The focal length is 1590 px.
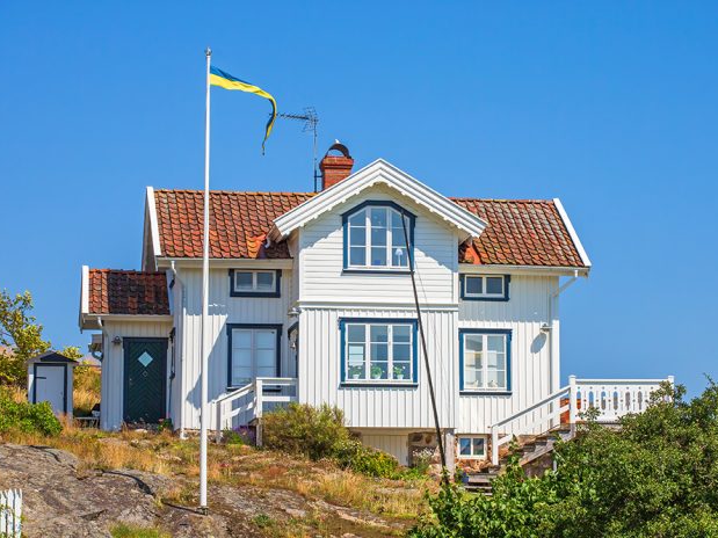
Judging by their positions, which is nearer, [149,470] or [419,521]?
[419,521]

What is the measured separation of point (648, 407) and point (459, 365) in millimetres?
15826

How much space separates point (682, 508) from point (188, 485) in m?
13.8

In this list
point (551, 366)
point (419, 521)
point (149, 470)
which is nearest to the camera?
point (419, 521)

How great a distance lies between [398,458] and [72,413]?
9857 millimetres

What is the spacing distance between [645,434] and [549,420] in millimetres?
15508

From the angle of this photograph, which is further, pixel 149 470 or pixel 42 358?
pixel 42 358

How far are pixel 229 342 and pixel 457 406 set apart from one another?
6.21m

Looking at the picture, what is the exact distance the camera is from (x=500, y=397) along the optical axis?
1648 inches

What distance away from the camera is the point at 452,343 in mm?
40565

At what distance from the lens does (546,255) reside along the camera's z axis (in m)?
42.3

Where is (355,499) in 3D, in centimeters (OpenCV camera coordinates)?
(-7, 496, 3422)

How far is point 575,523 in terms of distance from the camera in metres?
24.1

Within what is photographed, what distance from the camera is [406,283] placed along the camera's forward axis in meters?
40.4

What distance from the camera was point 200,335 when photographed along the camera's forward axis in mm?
41308

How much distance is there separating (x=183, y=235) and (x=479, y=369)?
8526 mm

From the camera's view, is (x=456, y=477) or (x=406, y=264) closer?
(x=456, y=477)

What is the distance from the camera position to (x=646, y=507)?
22.6 metres

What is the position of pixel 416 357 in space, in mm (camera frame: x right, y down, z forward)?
(1464, 2240, 40095)

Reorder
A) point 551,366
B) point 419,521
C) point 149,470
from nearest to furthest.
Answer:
point 419,521, point 149,470, point 551,366

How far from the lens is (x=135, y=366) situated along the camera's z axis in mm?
43525

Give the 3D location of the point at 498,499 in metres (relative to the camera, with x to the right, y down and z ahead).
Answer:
(2.38, 3.93, 27.11)

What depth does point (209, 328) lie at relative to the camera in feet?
136
